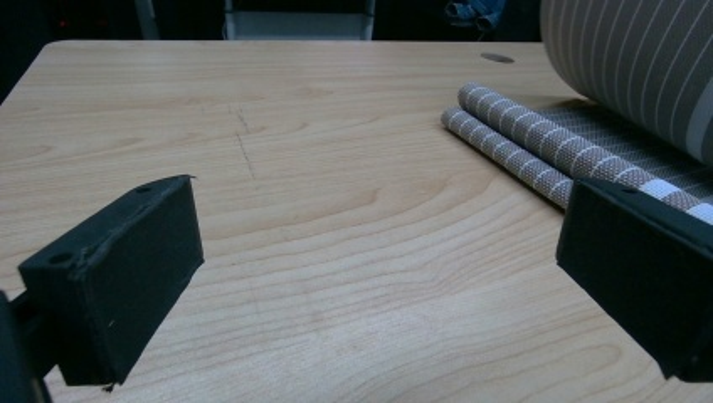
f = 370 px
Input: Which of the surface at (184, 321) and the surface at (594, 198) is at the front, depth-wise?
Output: the surface at (594, 198)
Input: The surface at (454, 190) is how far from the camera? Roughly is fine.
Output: 24 cm
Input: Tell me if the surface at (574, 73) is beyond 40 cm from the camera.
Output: no
